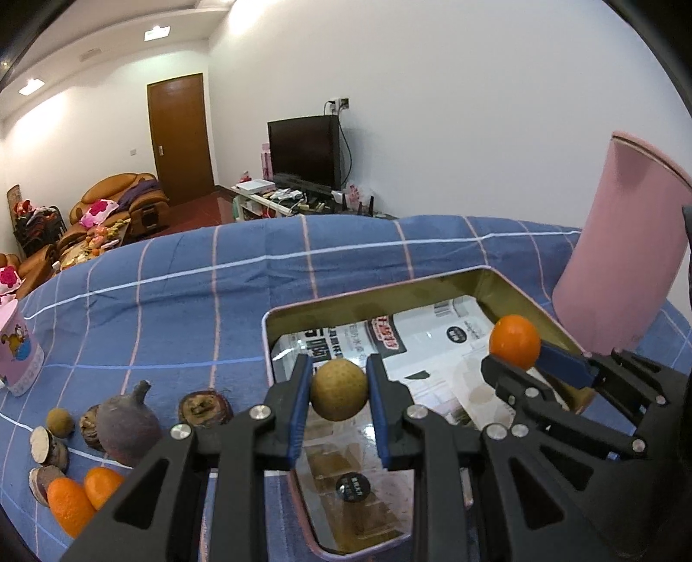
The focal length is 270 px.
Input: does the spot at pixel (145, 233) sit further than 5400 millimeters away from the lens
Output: No
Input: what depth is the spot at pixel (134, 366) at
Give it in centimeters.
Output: 17.8 centimeters
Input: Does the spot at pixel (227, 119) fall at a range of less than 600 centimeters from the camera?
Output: Yes
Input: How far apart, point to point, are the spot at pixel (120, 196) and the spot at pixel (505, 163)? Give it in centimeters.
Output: 383.6 centimeters
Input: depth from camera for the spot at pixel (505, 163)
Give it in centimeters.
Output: 77.7 centimeters
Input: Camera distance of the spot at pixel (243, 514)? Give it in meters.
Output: 0.039 meters
